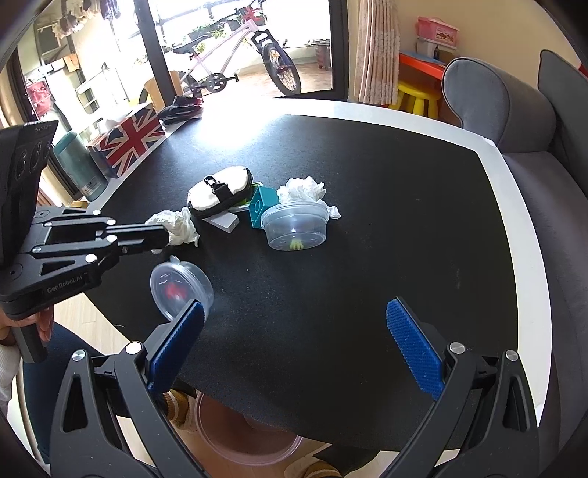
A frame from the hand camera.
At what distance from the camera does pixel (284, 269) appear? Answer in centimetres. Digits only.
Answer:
20.7
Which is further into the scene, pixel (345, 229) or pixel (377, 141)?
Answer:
pixel (377, 141)
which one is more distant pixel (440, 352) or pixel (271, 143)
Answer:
pixel (271, 143)
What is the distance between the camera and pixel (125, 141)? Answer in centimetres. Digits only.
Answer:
34.8
